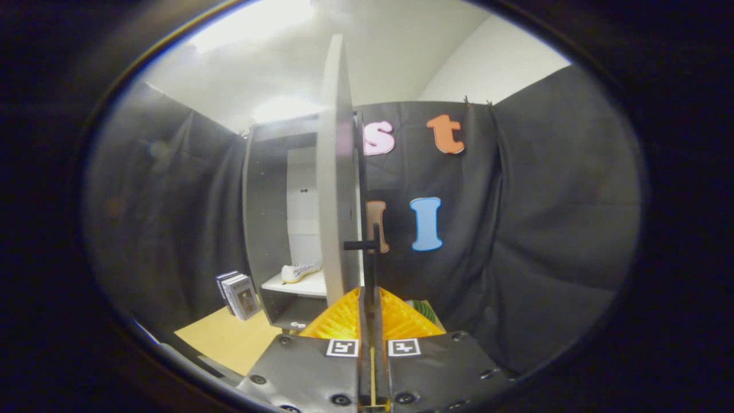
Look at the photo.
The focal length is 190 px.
Operator: What depth would a depth sensor at the camera report for the surface at (318, 285)?
A: 14.2in
B: 21.9in
C: 51.7in
D: 33.6in
Robot: B: 21.9in
Operator: What depth would a depth sensor at the camera report for the shoe cabinet at (265, 201)?
A: 23.8in
B: 43.4in
Robot: A: 23.8in
Operator: What depth would a depth sensor at the camera report for the white shoe at (299, 271)?
A: 164.7in
B: 85.8in
C: 23.3in
D: 44.7in
Robot: C: 23.3in
Operator: What depth would a depth sensor at the camera report for the surface at (466, 311)?
A: 20.5in
B: 37.7in
C: 11.1in
Robot: B: 37.7in
Operator: What depth would a depth sensor at the camera report for the surface at (413, 127)?
A: 56.8in
B: 36.7in
Robot: B: 36.7in
Operator: What depth would a depth sensor at the camera report for the surface at (434, 167)?
A: 36.5in
B: 17.5in
C: 8.3in
Robot: A: 36.5in
Operator: Which is the closer of the two, the surface at (381, 93) or the surface at (288, 275)?
A: the surface at (288, 275)
B: the surface at (381, 93)
Robot: A: the surface at (288, 275)
Operator: Compute the norm of the vector from the surface at (288, 275) to the white shoe at (299, 271).
A: 4.6in
B: 2.9in
C: 1.8in
D: 1.2in
Robot: C: 1.8in
